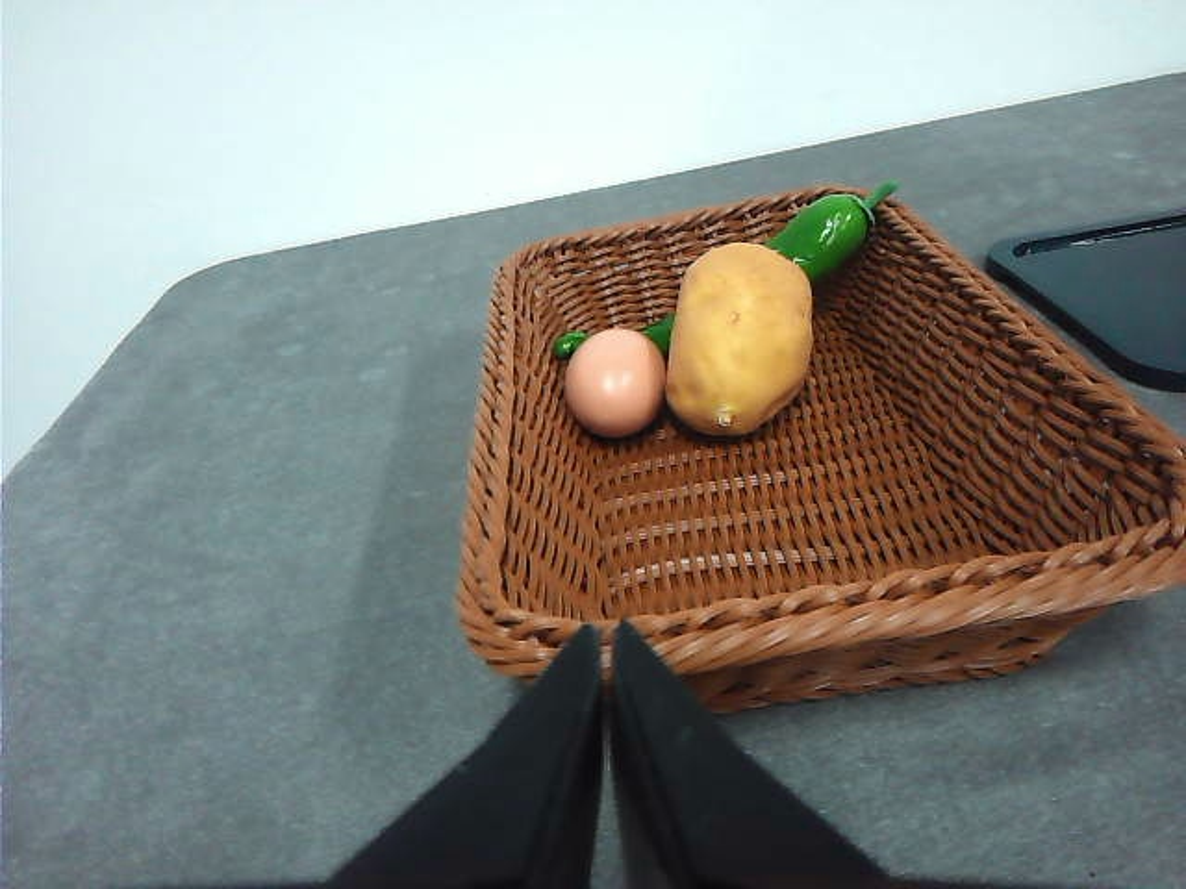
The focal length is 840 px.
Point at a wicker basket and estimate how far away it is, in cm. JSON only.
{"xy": [957, 491], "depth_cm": 29.6}
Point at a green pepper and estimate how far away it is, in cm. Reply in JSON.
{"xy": [825, 232], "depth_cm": 39.2}
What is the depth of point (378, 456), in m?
0.401
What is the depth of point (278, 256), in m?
0.697
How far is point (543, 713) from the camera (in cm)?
9.4
